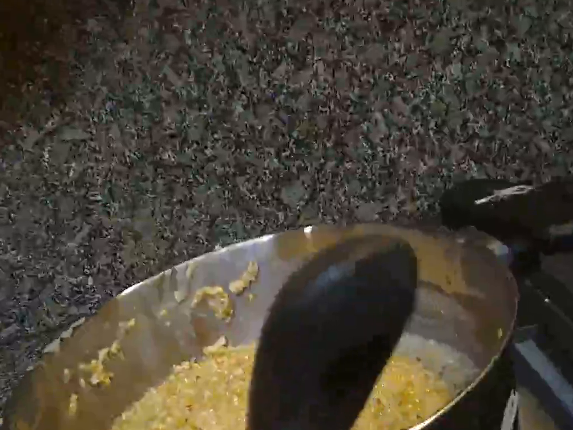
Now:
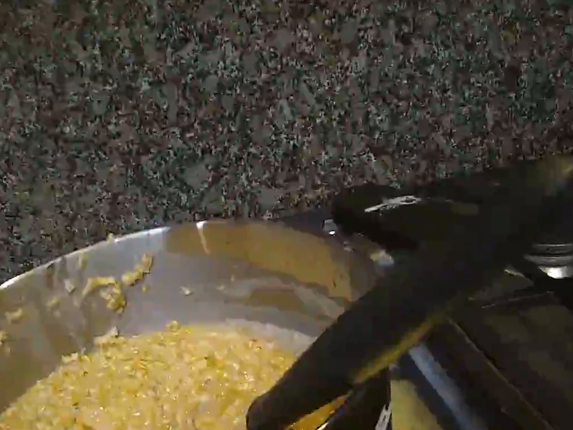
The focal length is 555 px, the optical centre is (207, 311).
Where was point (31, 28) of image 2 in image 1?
[129, 61]
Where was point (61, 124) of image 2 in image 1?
[160, 151]
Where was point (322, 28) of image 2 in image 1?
[413, 38]
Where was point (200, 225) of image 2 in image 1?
[308, 231]
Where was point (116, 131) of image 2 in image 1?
[212, 155]
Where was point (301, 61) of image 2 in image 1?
[394, 73]
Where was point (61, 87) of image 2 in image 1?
[159, 116]
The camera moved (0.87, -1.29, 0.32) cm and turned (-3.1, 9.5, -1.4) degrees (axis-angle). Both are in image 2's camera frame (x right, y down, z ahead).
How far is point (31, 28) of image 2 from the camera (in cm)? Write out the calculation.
In image 1: (129, 61)
Lens distortion: too large to triangulate
Depth ≈ 52.5 cm
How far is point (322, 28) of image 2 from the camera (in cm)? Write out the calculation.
In image 1: (413, 38)
Lens distortion: too large to triangulate
Depth ≈ 54.4 cm
